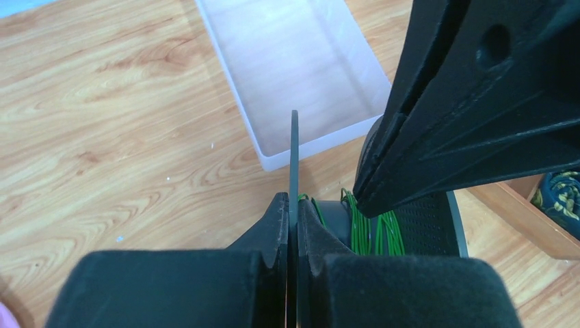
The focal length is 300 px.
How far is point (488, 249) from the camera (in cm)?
35.4
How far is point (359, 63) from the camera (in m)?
0.387
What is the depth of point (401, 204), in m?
0.119
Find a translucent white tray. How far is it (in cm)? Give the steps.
Position in the image: (301, 64)
Opposite edges: (231, 87), (362, 34)
Span in pixels = sqrt((362 - 231)**2 + (87 - 34)**2) = 141 px
Physical span ~ 17.9 cm
Distance from the camera = focal length * physical span / span in pixels = 300 * 17.9 / 141 = 38.1 cm
